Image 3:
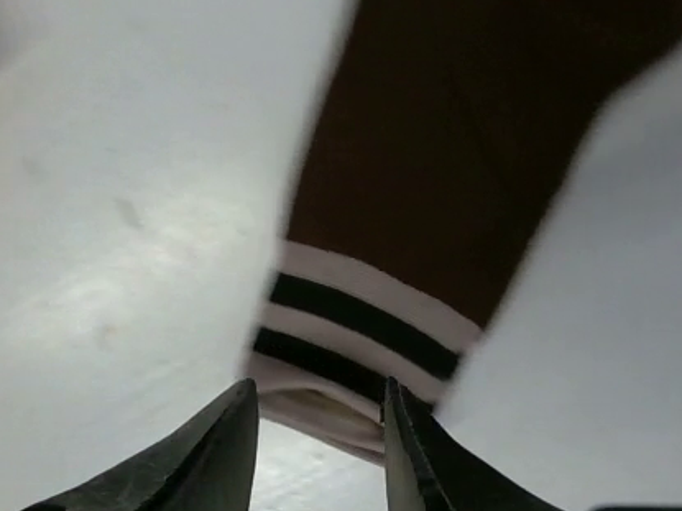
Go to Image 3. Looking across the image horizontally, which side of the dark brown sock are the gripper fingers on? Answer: left
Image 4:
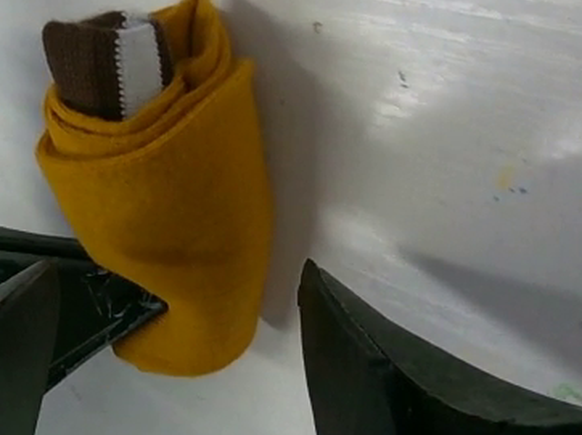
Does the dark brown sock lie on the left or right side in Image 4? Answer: left
